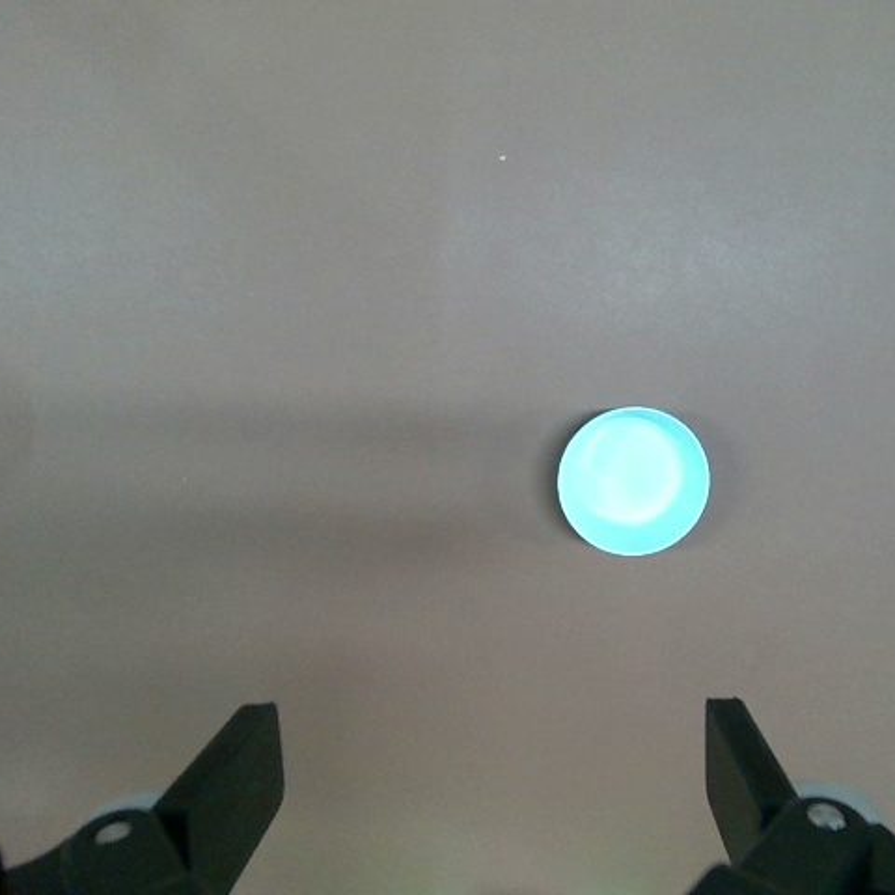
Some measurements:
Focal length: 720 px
Query: How much approach distance remains between the fingertips and the light blue bowl seen at (634, 476)?
Result: approx. 43.6cm
Query: Does the light blue bowl seen at (634, 476) lie left or right of the jaws?
Result: right
